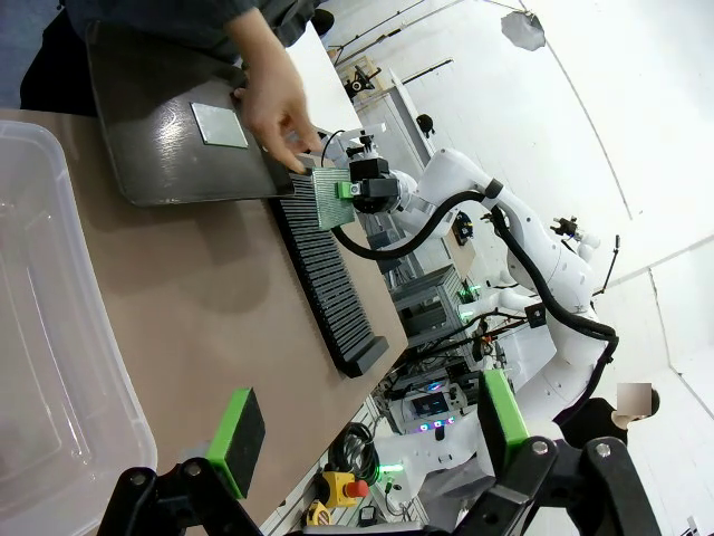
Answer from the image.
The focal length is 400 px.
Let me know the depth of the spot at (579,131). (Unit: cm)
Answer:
327
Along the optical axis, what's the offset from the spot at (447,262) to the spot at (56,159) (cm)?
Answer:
-309
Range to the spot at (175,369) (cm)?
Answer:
45
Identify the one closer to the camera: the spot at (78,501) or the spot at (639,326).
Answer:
spot at (78,501)
